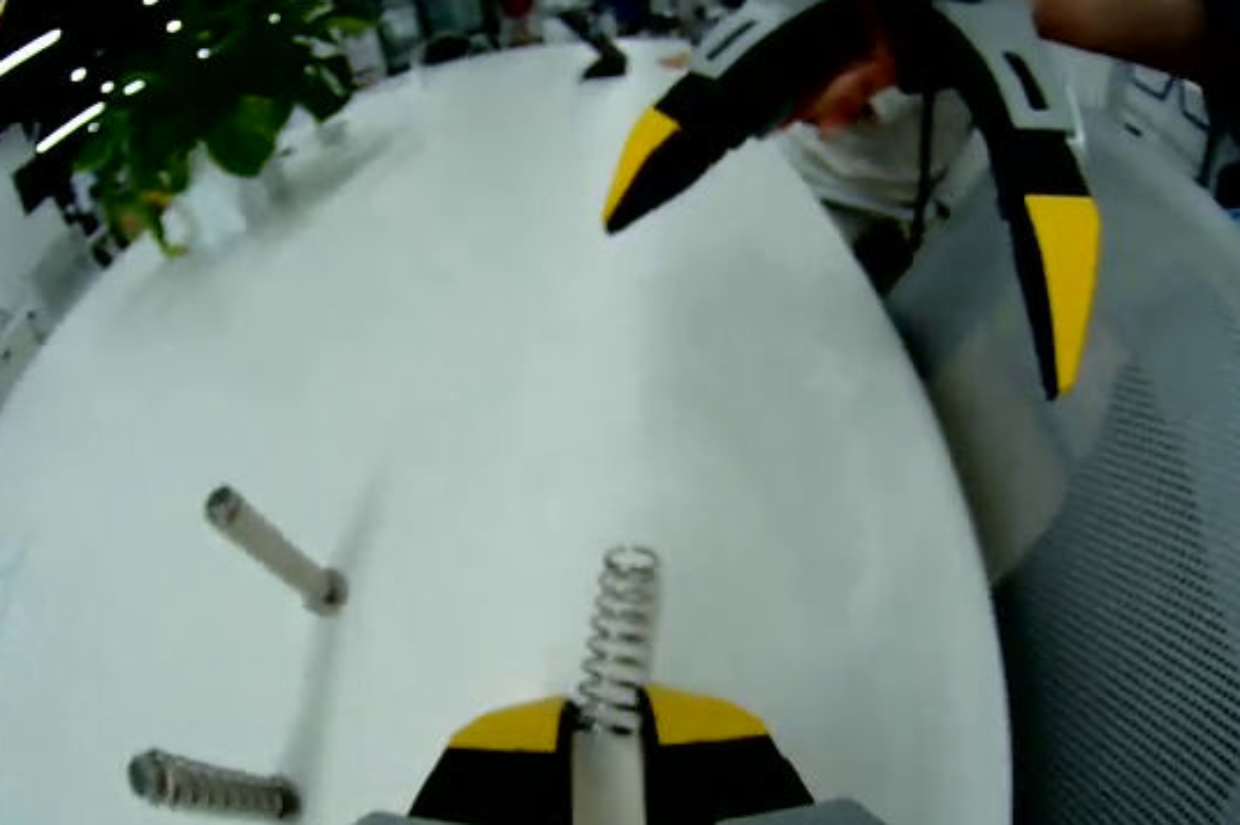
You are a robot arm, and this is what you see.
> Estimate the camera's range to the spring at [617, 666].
12.4 centimeters
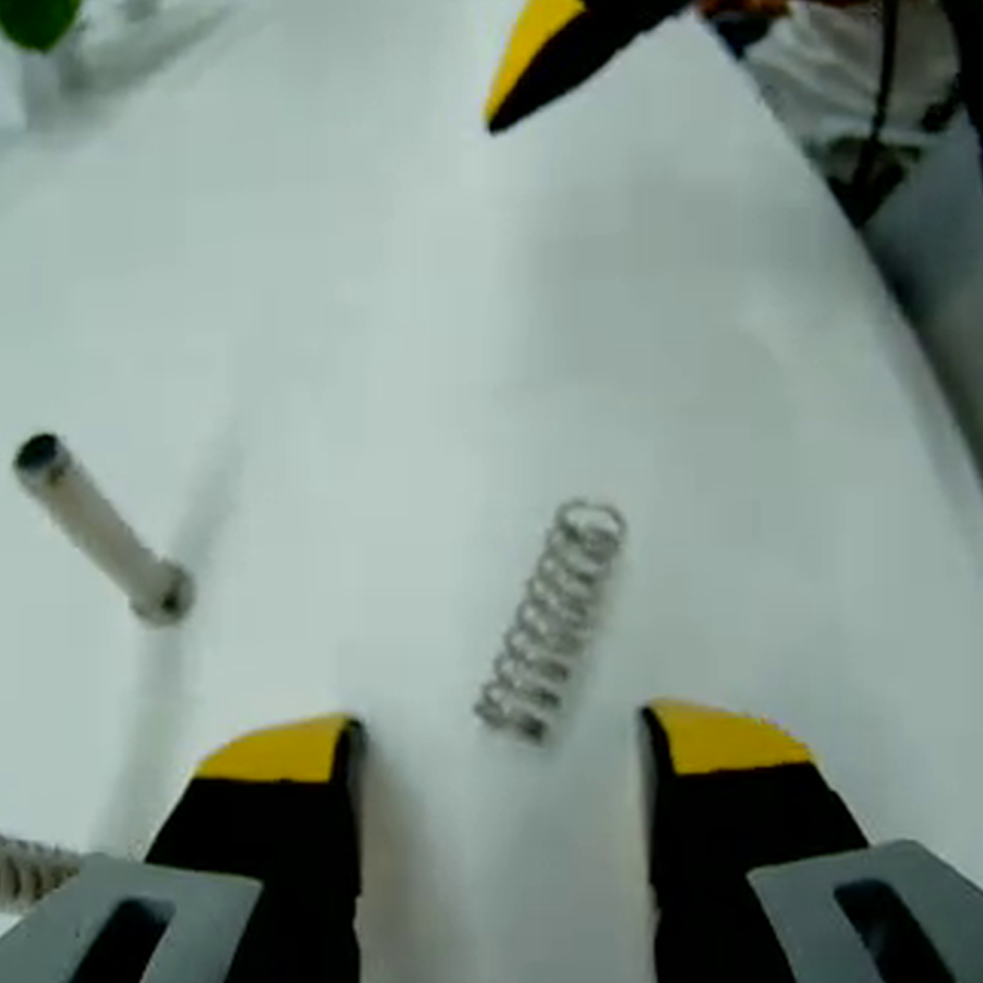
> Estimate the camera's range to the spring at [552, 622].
13.2 centimeters
